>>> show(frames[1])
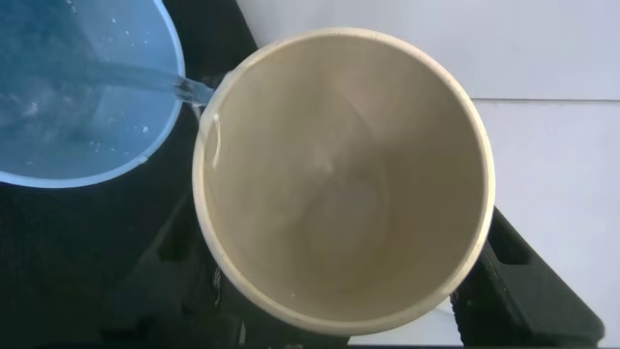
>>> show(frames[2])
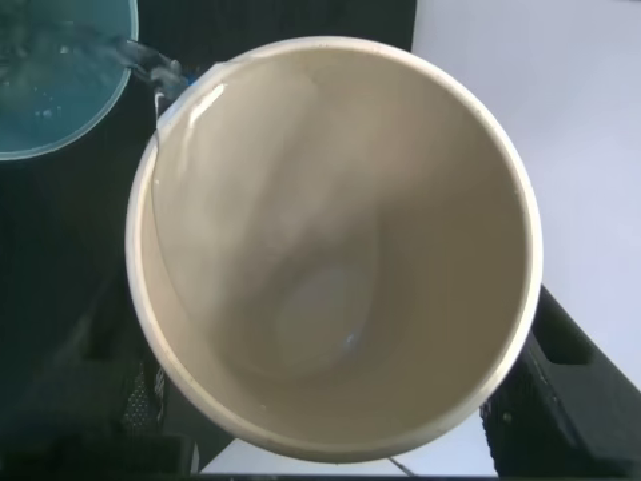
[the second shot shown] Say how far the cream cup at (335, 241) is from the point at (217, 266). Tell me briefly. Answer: My estimate is 3.4 cm.
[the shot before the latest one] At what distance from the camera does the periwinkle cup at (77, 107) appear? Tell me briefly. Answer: Roughly 16.1 cm from the viewpoint.
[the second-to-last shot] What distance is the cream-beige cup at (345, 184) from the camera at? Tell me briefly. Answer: Maybe 12.2 cm.
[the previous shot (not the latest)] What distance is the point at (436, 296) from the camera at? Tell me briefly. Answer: That's 6.9 cm.
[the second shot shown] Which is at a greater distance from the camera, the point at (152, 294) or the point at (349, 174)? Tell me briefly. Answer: The point at (349, 174) is more distant.
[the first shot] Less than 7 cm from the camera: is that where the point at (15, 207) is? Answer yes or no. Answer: No.
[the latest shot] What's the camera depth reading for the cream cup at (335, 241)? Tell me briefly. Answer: The camera is 12.0 cm from the cream cup at (335, 241).
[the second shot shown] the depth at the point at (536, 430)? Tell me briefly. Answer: The camera is 7.6 cm from the point at (536, 430).
